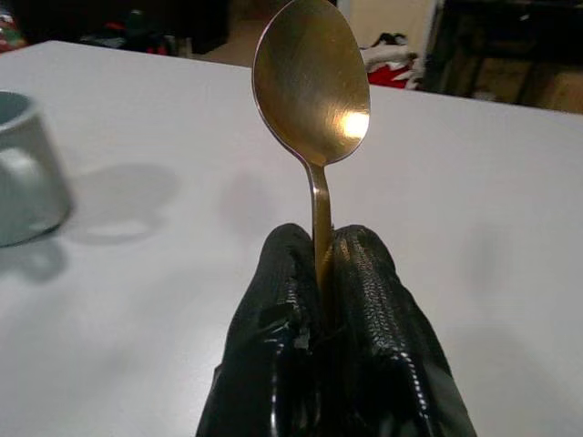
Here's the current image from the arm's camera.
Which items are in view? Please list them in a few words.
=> Spoon, mug, white table, black gripper fingers
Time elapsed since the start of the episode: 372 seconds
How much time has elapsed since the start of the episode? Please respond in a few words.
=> 372 seconds
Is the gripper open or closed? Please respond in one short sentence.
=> The gripper is closed on the handle of a spoon.
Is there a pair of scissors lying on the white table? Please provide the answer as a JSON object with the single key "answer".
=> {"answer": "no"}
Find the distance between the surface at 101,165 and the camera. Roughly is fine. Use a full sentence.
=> The estimated depth of the surface at 101,165 from the camera is 33cm.
